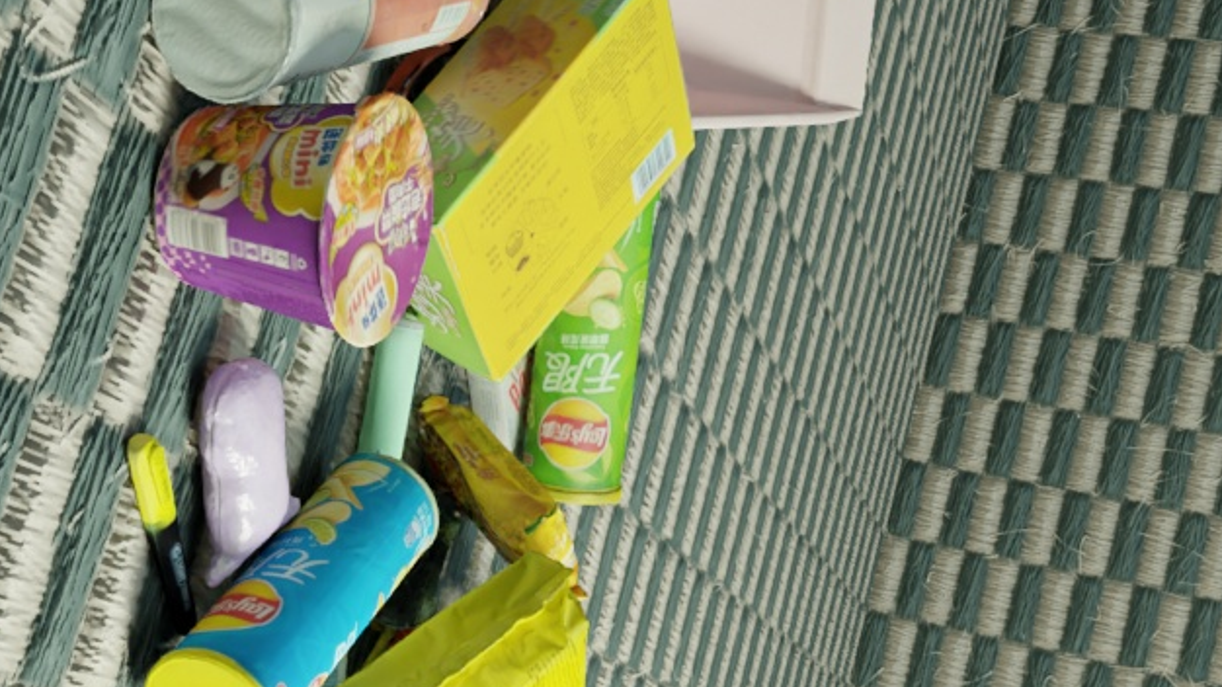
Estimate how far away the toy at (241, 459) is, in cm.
88.8
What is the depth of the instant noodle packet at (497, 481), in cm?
111.0
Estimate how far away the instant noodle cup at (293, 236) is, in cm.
81.5
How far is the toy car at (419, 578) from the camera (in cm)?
109.8
